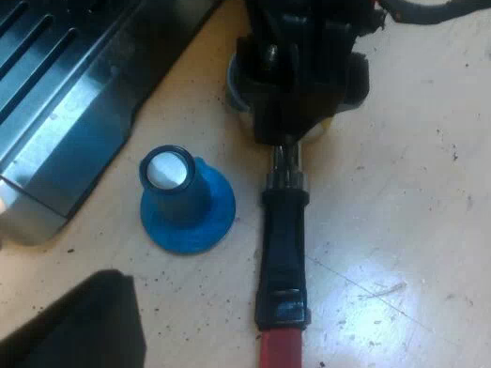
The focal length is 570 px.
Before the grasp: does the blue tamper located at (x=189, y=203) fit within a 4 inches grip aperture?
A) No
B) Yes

B

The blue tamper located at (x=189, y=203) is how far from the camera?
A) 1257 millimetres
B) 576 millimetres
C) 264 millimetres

C

